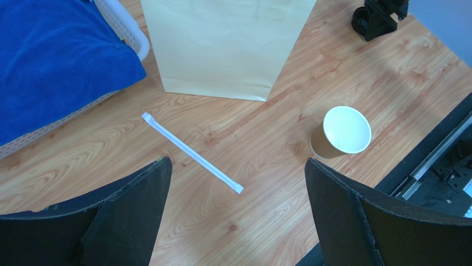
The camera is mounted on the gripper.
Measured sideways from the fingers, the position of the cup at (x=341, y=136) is 183 mm right.
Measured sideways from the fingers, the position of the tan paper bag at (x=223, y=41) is 24 mm left.
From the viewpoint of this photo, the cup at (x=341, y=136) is 430 mm away.
